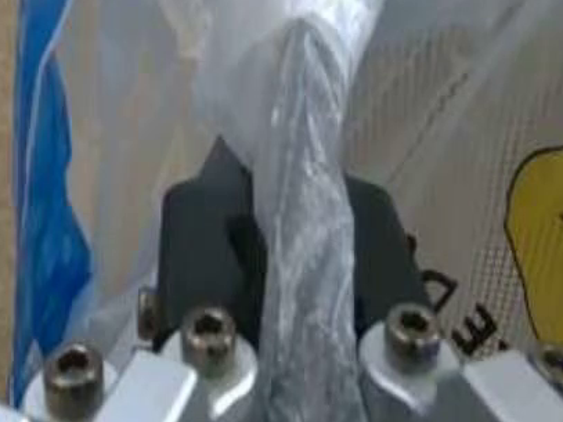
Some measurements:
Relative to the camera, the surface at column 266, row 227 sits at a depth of 113 mm.
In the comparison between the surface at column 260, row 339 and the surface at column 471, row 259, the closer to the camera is the surface at column 260, row 339.
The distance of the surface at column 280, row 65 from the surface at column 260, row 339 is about 37 mm.
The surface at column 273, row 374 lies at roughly 100 mm from the camera.
